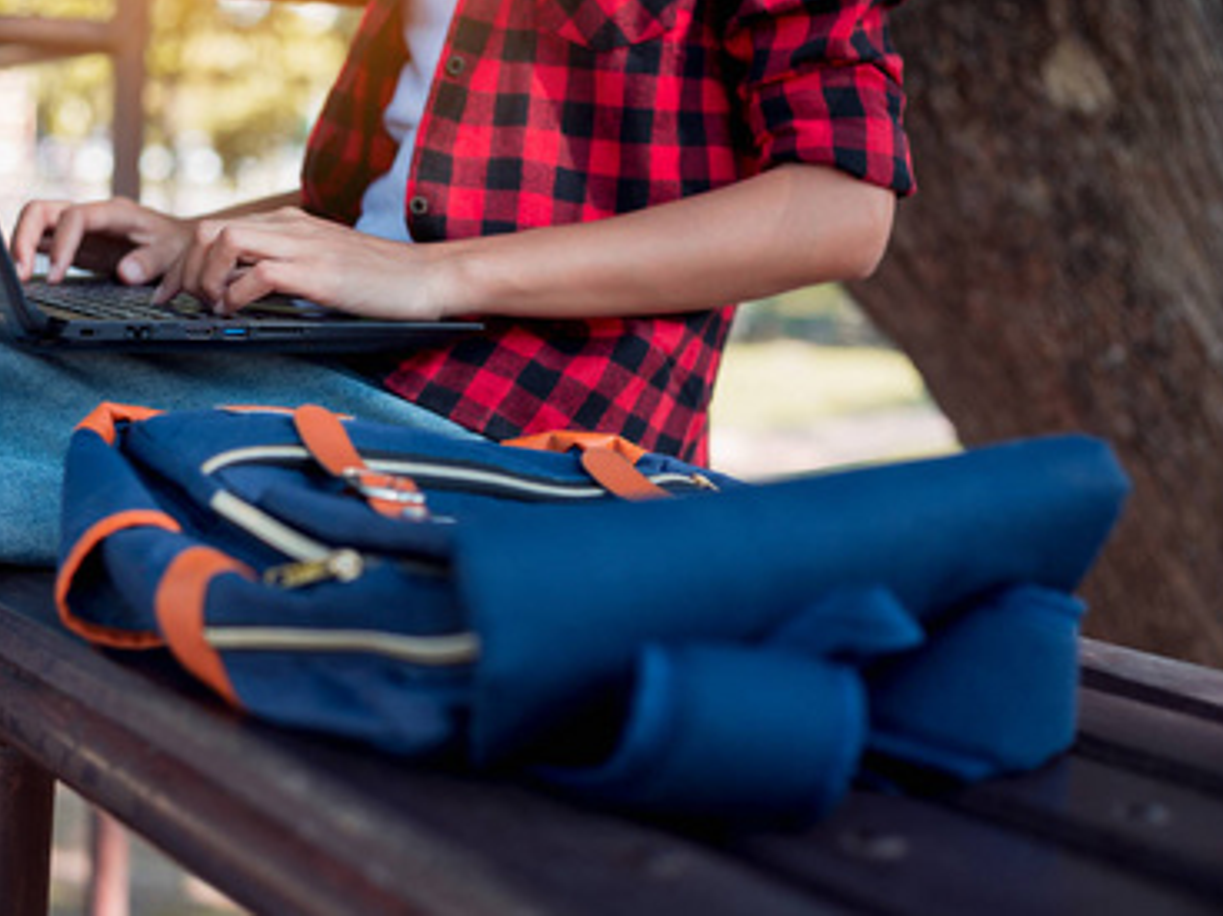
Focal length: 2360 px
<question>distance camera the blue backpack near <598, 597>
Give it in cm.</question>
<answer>Around 86.2 cm.</answer>
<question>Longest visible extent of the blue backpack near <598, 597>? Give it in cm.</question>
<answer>Around 39.0 cm.</answer>
